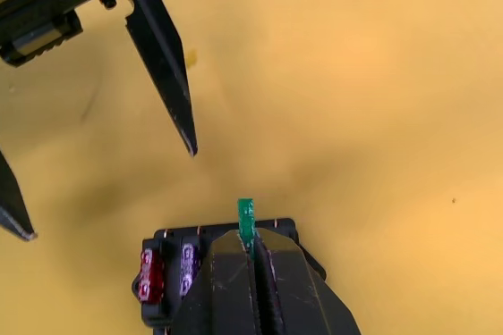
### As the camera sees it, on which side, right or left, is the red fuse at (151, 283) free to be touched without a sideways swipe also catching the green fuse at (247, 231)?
left

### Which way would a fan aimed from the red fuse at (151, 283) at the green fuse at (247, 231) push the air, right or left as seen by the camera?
right

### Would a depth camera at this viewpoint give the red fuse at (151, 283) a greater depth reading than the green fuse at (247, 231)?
yes

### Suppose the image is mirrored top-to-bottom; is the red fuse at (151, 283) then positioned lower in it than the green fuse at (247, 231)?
no

